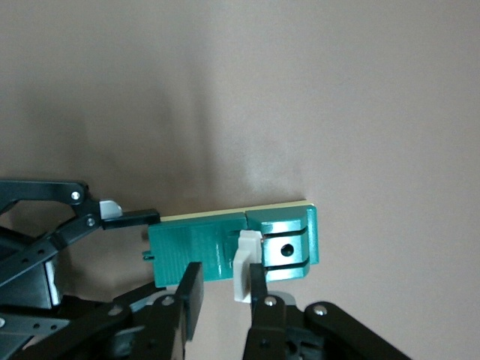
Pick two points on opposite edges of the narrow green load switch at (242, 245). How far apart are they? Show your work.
True size ≈ 12.5 cm
Endpoints: (143, 257), (317, 237)
Size in pixels = √((317 − 143)² + (257 − 237)²) = 175 px
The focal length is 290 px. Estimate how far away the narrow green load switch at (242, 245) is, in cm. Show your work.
Depth = focal length × true size / size in pixels = 290 × 12.5 / 175 = 20.7 cm
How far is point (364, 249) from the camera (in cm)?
24.6
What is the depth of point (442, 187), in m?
0.248
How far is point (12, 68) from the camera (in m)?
0.205
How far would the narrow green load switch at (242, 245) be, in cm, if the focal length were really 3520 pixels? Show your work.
Depth = focal length × true size / size in pixels = 3520 × 12.5 / 175 = 251.4 cm
